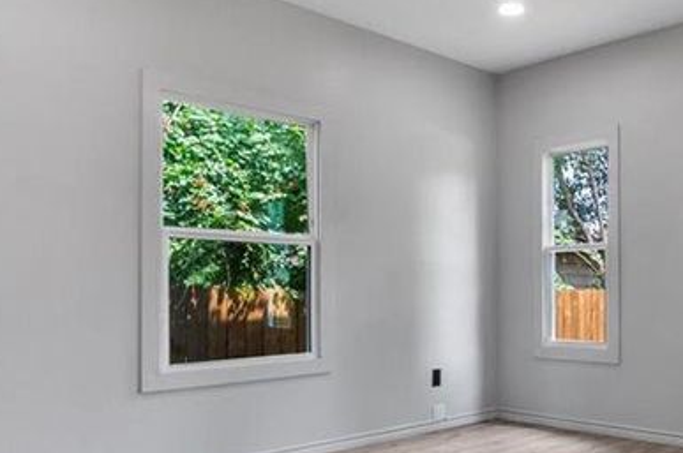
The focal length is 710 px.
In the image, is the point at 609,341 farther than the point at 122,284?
Yes

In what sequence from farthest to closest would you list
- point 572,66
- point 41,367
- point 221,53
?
point 572,66
point 221,53
point 41,367

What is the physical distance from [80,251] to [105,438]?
0.91 metres

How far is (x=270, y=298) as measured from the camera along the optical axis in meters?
4.44

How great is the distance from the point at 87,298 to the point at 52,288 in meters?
0.16

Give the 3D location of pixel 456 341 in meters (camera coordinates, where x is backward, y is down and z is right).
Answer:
(-5.18, 0.85, 0.86)

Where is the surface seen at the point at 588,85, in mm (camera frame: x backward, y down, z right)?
(-4920, -1017, 1777)

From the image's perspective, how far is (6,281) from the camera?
3560 millimetres

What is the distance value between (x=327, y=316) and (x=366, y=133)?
1.24 metres

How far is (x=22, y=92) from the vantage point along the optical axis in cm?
367

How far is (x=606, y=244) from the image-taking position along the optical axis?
186 inches

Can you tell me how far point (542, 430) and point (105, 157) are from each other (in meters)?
3.23

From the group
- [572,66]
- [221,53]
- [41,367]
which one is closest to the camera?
[41,367]

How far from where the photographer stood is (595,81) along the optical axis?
4880 millimetres

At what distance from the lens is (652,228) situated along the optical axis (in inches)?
174

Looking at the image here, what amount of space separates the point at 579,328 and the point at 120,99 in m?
3.25

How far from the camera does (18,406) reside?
139 inches

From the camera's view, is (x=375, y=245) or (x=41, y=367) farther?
(x=375, y=245)

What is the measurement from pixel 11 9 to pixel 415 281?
272 cm

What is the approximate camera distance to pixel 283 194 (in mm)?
4543

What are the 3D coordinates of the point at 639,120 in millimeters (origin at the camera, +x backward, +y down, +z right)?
(-4556, -723, 2016)

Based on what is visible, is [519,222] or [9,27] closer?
[9,27]

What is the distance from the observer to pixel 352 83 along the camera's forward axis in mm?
4799
